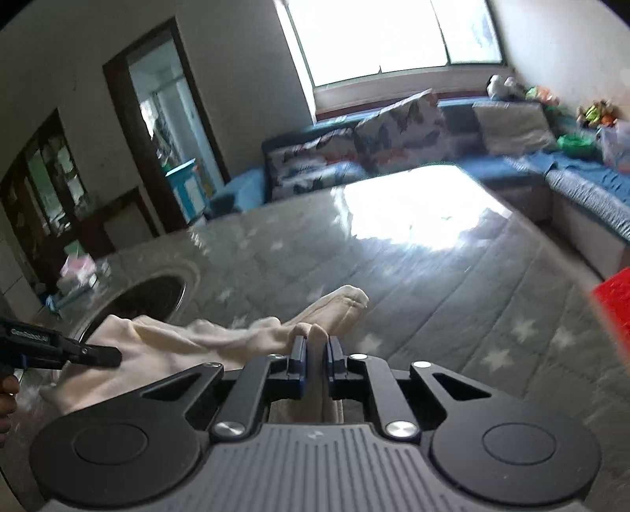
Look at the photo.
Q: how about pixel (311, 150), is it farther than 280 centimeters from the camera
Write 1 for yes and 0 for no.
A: 0
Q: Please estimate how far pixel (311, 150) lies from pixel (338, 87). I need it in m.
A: 0.983 meters or so.
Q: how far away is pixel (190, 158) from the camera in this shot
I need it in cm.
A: Roughly 397.7 centimeters from the viewpoint.
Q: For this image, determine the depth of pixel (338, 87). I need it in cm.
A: I'd estimate 223.3 centimeters.
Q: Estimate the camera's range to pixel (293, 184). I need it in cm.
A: Somewhere near 171.4 centimeters.
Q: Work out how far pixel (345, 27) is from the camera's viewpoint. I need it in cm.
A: The depth is 196.3 centimeters.
